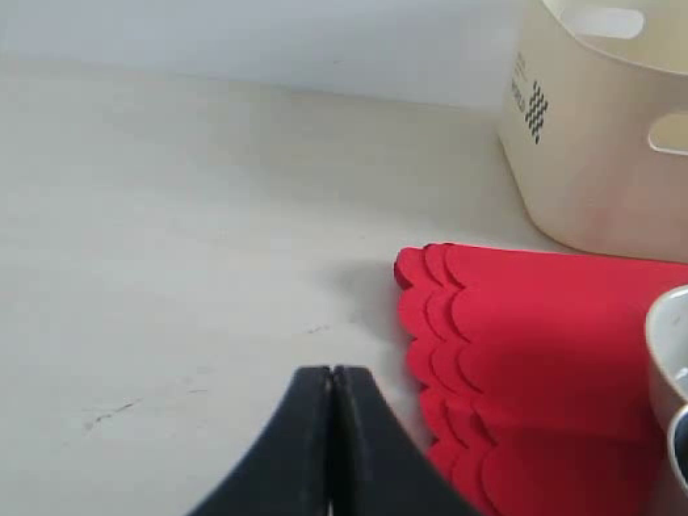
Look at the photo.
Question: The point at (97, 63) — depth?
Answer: 66.1 cm

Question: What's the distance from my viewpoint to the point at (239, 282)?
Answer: 40.9 cm

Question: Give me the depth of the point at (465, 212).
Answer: 50.4 cm

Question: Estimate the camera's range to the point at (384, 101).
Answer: 65.8 cm

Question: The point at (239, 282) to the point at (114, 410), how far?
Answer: 11.6 cm

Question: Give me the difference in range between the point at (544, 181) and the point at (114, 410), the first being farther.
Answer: 15.2 cm

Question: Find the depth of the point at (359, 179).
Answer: 52.8 cm

